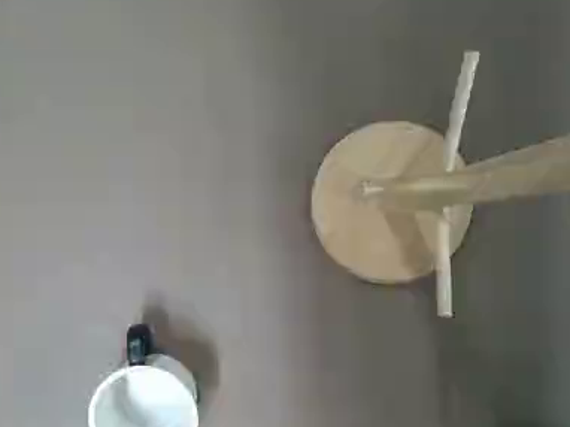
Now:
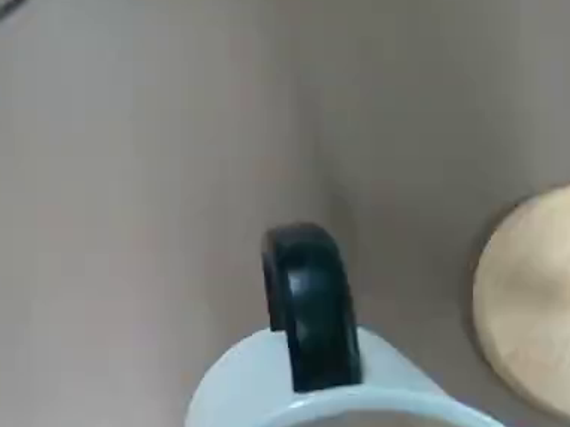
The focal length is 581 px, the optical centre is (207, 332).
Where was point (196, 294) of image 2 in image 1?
[128, 187]
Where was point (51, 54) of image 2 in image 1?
[25, 6]
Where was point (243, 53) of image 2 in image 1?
[164, 12]
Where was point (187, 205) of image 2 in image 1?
[122, 124]
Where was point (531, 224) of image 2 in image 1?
[351, 148]
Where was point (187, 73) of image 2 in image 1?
[123, 26]
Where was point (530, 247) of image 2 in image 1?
[349, 163]
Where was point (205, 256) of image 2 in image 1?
[134, 161]
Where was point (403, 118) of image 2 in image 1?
[273, 68]
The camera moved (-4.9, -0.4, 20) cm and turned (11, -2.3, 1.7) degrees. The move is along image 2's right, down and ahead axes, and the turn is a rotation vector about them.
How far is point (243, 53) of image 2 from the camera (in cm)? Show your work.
In image 1: (164, 12)
Lens distortion: small
With the camera's turn undone = (164, 12) rotated by (-11, 2.3, -1.7) degrees = (183, 146)
Shift in y = 146 - 53 = 93 px
Pixels from centre = 146 - 332 = -186 px
Depth = (focal length · move down - pixels from centre · move ahead) / shift = (581 · (-0.4) - (-186) · 20) / 93 = (-232.4 - (-3720)) / 93 = 3487.6 / 93 = 37.5 cm
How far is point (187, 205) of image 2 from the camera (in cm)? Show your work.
In image 1: (122, 124)
Lens distortion: small
With the camera's turn undone = (122, 124) rotated by (-11, 2.3, -1.7) degrees = (145, 246)
Shift in x = 145 - 187 = -42 px
Pixels from centre = 145 - 207 = -62 px
Depth = (focal length · move right - pixels from centre · move ahead) / shift = (581 · (-4.9) - (-62) · 20) / (-42) = (-2846.9 - (-1240)) / (-42) = -1606.9 / (-42) = 38.3 cm
